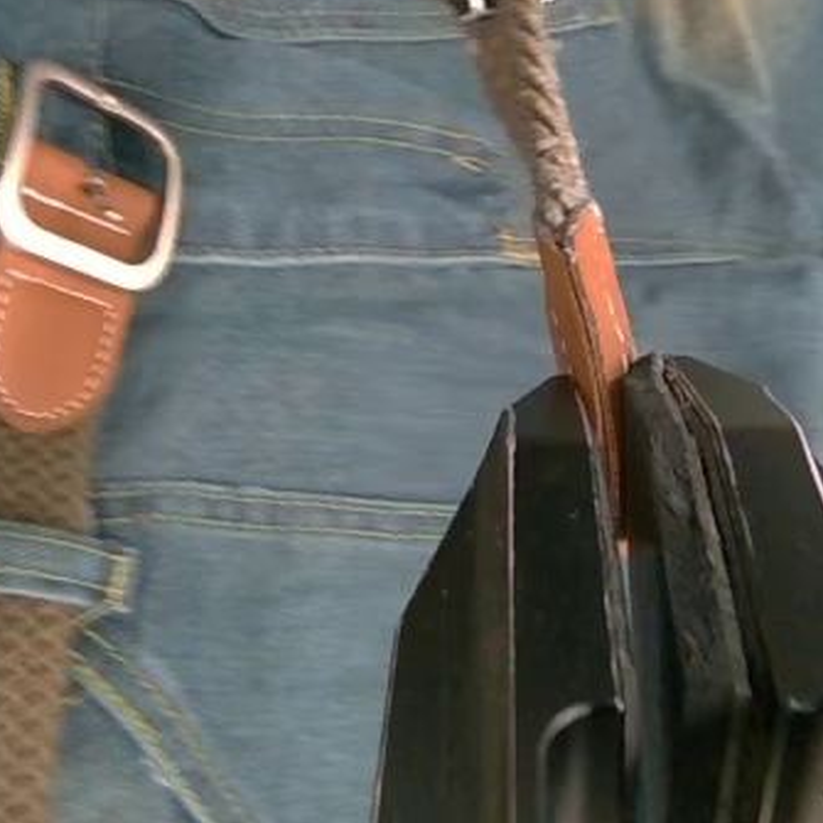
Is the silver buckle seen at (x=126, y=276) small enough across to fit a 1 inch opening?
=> No
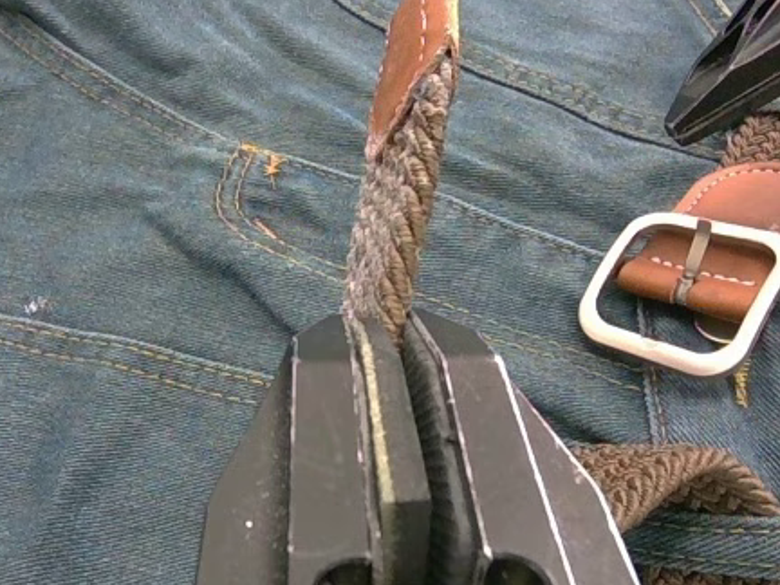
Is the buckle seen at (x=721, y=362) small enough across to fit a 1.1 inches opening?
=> No
